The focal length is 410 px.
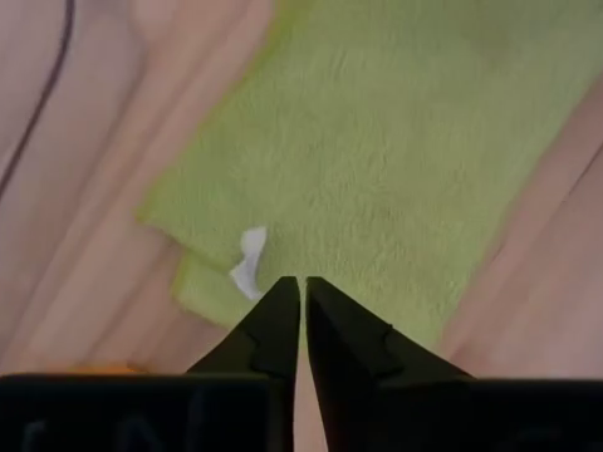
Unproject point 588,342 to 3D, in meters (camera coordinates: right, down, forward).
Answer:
(0.163, 0.066, 0.241)

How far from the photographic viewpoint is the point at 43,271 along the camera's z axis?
0.194 meters

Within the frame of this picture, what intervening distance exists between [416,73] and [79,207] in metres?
0.187

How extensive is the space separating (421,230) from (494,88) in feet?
0.280

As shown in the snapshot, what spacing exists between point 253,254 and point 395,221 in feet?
0.253

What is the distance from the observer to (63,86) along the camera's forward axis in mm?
192

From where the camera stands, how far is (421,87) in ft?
0.719

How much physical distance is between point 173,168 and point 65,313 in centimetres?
9.2

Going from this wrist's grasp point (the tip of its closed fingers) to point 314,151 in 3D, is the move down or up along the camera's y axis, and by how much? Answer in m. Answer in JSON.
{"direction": "up", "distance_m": 0.059}

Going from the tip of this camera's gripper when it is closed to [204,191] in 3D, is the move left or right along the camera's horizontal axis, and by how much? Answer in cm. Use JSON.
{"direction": "left", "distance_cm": 5.1}

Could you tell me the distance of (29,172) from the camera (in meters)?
0.191

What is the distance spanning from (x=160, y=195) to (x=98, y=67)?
70 mm

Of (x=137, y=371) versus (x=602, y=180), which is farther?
(x=602, y=180)

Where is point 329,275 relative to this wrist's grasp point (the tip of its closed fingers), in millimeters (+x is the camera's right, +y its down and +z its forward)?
(13, 6, 107)

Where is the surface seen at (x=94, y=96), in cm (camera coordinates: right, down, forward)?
(-10.3, -6.5, 19.4)

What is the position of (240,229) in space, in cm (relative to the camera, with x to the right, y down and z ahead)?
(-3.2, 0.2, 20.8)

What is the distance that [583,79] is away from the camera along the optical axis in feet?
0.764

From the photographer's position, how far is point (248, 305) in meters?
0.211

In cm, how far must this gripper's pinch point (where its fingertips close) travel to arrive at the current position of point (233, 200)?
10.9

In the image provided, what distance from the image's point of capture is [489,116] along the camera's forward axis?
226mm

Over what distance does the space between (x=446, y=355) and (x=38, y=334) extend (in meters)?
0.217

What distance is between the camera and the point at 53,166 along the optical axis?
193mm

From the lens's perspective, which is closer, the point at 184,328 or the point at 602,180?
the point at 184,328

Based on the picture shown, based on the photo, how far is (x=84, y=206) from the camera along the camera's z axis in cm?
19.6

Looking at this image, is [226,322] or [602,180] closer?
[226,322]
